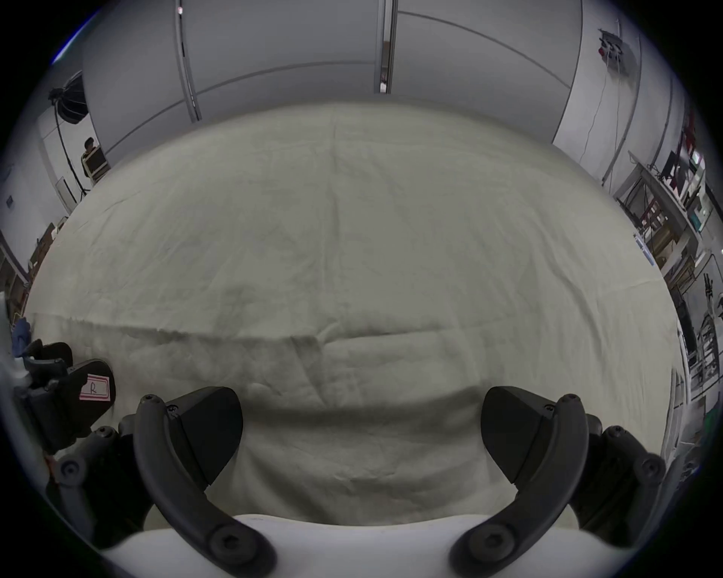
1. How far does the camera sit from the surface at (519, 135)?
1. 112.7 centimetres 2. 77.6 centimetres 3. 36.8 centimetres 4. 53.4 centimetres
3
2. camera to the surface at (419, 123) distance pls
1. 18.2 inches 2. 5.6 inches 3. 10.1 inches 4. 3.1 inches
3
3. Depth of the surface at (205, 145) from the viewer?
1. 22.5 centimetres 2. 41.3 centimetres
1
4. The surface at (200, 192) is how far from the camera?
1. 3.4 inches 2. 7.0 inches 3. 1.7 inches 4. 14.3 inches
2
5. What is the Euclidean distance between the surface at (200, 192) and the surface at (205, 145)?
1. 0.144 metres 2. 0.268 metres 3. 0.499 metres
1
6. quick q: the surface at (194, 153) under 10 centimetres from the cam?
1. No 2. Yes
1
